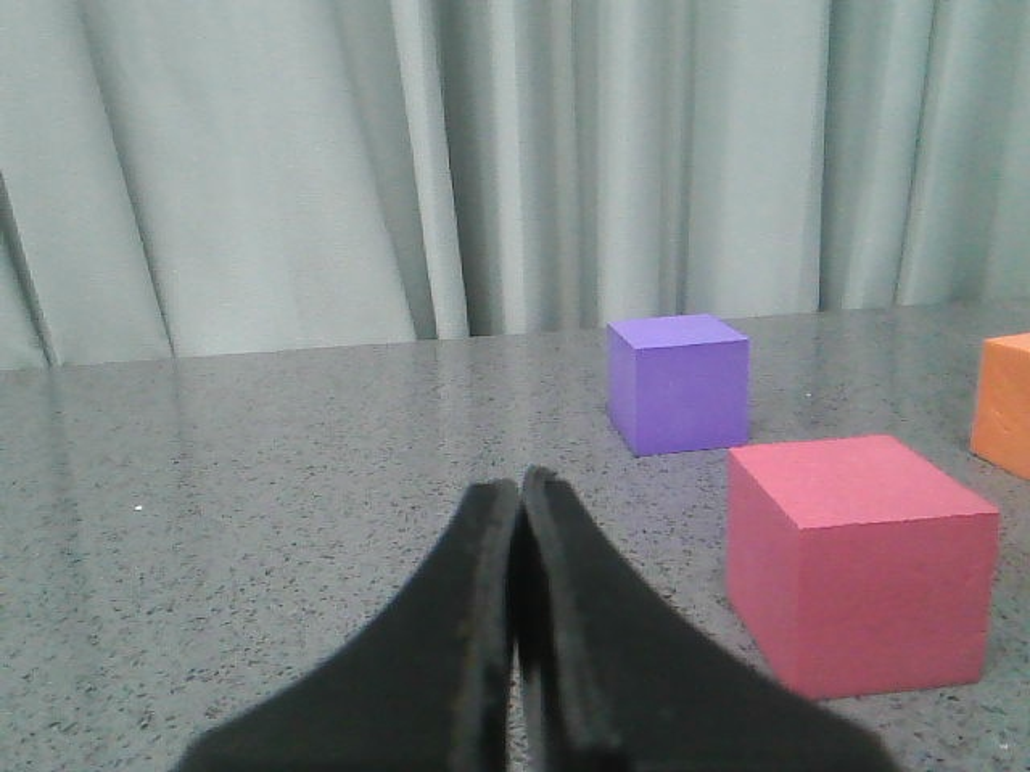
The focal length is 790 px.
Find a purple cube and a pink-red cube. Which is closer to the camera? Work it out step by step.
Purple cube: at (679, 381), depth ≈ 40.8 cm
Pink-red cube: at (860, 557), depth ≈ 22.8 cm
Depths: 22.8 < 40.8
Closer: pink-red cube
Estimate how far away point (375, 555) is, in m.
0.33
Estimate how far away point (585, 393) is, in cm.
52.0
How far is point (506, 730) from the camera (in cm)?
8.2
